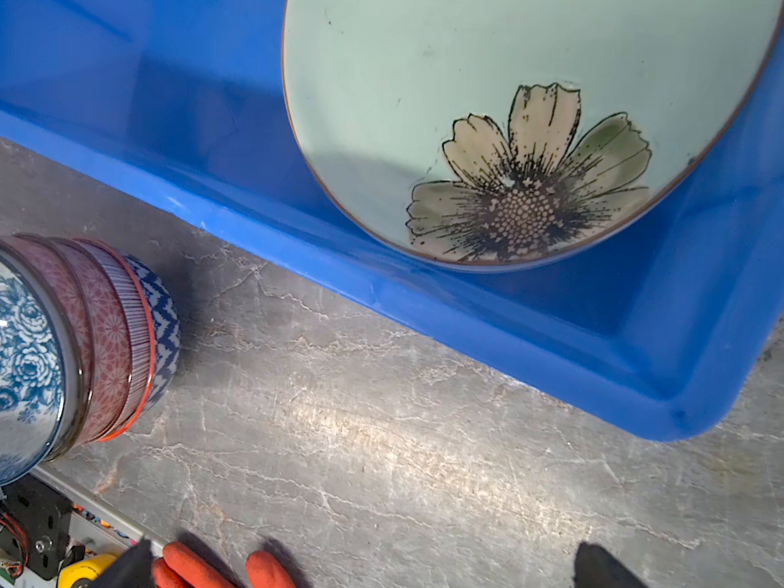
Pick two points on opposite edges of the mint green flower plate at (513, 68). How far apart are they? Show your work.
Actual span ~ 18.4 cm
Edge pixels: (286, 100), (743, 100)
Span in pixels = 743 - 286 = 457 px
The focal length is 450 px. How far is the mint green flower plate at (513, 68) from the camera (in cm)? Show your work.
Distance from the camera = focal length * actual span / span in pixels = 450 * 18.4 / 457 = 18.1 cm
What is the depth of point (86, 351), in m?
0.217
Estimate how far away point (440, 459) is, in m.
0.255
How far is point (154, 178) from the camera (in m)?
0.191
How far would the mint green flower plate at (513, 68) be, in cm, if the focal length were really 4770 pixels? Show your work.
Distance from the camera = focal length * actual span / span in pixels = 4770 * 18.4 / 457 = 192.1 cm
